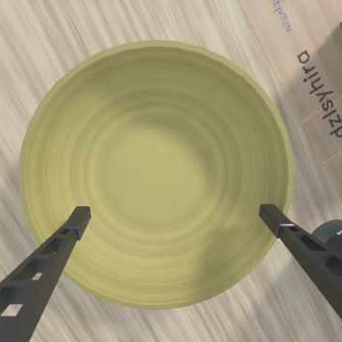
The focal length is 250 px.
deeper object, point x=288, y=340 vs the bowl near x=157, y=172 - point x=288, y=340
distance camera to point x=237, y=218 - 0.162 m
point x=245, y=185 camera distance - 0.160 m
deeper of point x=72, y=37 and point x=51, y=321 - point x=51, y=321
point x=295, y=154 depth from viewpoint - 0.176 m
